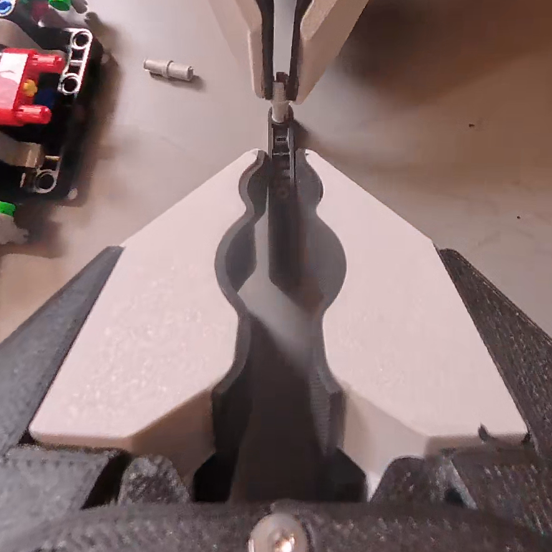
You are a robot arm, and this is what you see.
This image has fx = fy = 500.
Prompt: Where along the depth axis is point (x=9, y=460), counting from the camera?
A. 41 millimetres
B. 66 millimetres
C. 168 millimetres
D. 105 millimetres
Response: B

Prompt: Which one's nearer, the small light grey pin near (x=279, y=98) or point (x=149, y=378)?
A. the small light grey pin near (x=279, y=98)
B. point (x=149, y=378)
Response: B

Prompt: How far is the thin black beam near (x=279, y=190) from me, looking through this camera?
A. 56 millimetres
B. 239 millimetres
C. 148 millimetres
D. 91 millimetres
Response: C

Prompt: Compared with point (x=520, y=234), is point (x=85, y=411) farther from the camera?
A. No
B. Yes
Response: A

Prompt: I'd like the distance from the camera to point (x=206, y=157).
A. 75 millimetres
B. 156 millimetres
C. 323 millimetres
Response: B

